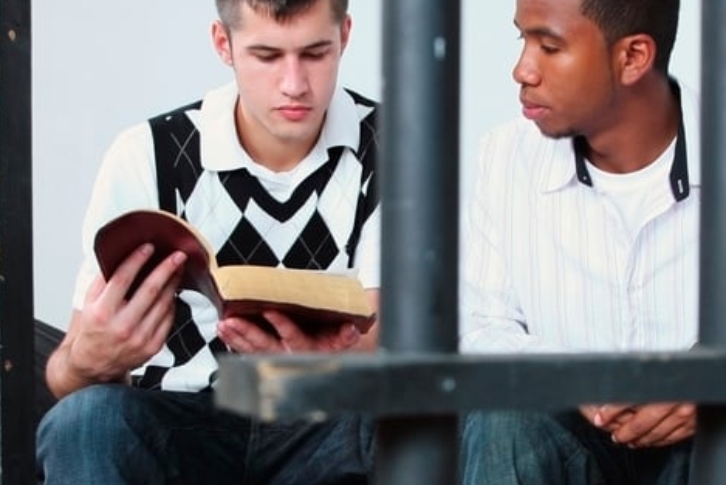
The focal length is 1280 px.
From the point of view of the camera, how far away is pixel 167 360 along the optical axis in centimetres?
164

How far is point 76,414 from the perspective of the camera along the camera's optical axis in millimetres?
1367

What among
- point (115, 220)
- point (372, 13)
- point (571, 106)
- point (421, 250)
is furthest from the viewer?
point (372, 13)

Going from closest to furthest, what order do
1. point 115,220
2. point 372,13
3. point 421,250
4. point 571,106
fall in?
point 421,250, point 115,220, point 571,106, point 372,13

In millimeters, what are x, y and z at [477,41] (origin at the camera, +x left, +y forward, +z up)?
(-272, 3052, 469)

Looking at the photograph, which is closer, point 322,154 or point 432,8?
point 432,8

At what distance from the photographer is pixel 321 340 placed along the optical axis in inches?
48.7

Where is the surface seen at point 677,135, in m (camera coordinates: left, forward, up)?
(-0.39, 1.56, 0.13)

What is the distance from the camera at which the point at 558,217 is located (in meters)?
1.56

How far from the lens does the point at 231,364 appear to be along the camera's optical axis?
414 mm

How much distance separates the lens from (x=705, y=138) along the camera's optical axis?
49 centimetres

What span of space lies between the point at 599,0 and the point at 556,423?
1.81 feet

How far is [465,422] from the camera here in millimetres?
1325

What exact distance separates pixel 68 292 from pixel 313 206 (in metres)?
1.85

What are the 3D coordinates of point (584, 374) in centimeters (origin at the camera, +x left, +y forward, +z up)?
(-7, 43, -4)

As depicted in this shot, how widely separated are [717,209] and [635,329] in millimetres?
1071

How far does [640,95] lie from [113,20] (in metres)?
2.05

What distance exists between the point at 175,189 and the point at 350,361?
1243mm

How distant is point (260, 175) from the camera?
1.63 meters

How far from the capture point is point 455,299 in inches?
17.4

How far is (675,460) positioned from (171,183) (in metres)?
0.72

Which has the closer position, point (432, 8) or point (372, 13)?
point (432, 8)

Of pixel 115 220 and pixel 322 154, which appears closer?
pixel 115 220
